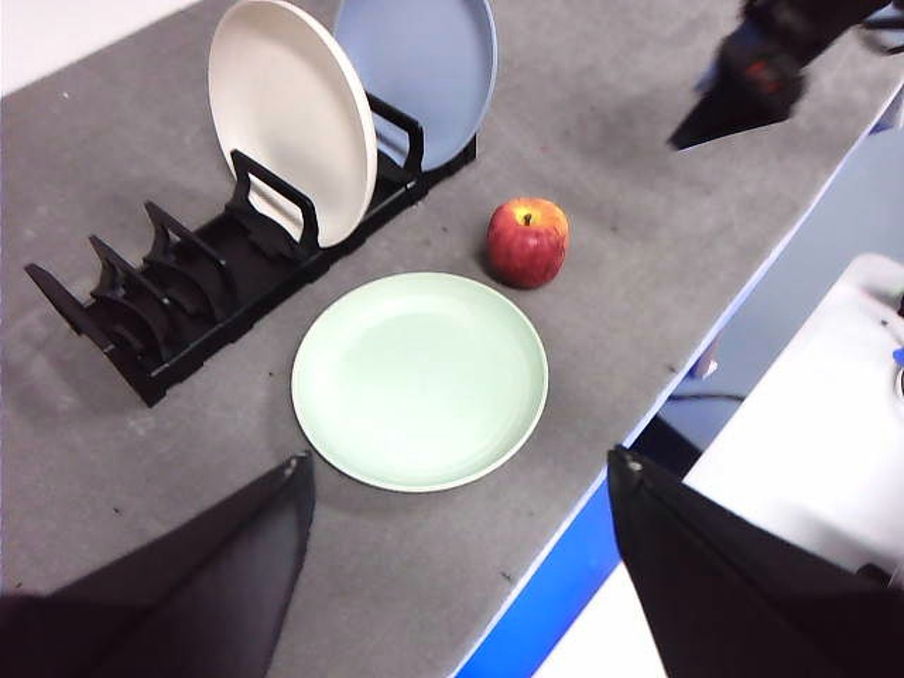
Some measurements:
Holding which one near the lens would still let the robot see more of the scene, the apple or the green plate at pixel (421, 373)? The apple
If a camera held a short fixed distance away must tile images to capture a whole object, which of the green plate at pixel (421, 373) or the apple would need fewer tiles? The apple
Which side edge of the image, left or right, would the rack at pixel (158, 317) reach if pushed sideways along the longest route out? Right
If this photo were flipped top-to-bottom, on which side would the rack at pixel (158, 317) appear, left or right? Left
